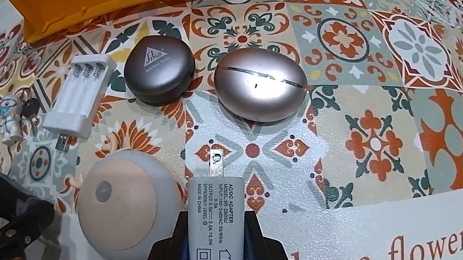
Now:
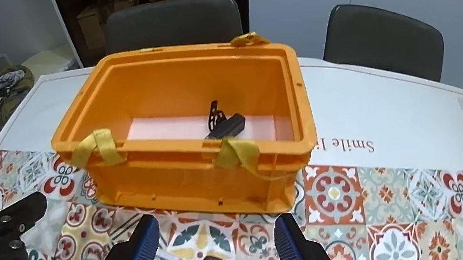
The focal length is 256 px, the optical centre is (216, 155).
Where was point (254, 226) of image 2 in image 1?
[212, 8]
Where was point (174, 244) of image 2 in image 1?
[107, 50]
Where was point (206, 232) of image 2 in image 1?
[148, 27]
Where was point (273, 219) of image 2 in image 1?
[238, 0]
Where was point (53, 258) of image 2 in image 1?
out of view
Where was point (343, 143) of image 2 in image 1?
out of view
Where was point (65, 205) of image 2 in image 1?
out of view
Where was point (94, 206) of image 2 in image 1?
[24, 56]
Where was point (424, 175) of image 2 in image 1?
out of view
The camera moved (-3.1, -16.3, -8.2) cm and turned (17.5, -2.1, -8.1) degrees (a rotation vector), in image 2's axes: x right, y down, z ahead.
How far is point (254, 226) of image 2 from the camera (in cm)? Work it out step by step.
In image 1: (212, 8)
Lens distortion: too large to triangulate
Depth by eye ~ 33.2 cm
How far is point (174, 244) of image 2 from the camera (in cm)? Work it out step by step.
In image 1: (107, 50)
Lens distortion: too large to triangulate
Depth by eye ~ 32.6 cm
